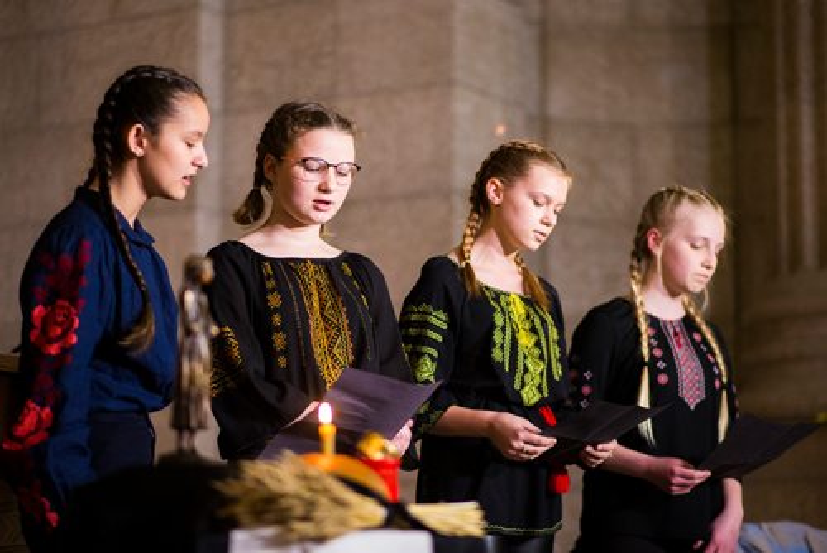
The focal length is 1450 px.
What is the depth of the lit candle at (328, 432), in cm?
217.6
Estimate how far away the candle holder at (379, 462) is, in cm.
224.4
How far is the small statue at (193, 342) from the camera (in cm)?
200.6
